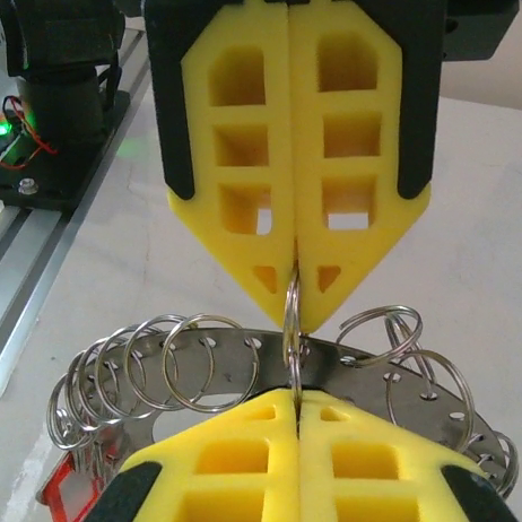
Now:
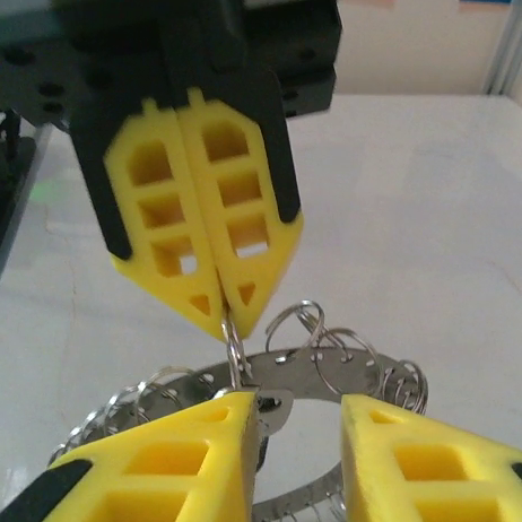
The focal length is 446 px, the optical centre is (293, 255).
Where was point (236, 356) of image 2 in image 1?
moved
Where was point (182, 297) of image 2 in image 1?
moved
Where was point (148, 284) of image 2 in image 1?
moved
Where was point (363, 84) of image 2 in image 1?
[466, 89]
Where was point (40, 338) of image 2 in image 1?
[107, 300]
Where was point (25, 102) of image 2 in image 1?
moved
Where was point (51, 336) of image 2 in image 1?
[118, 300]
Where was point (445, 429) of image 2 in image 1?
on the gripper
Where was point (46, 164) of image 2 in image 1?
[137, 121]
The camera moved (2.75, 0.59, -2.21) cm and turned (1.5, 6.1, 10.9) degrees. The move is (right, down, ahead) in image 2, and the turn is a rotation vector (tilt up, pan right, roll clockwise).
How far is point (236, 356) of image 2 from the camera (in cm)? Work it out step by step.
Same point in image 1: it moved, so can't triangulate
Depth ≈ 12.0 cm
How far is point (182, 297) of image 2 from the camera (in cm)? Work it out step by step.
Same point in image 1: it moved, so can't triangulate
Depth ≈ 11.6 cm
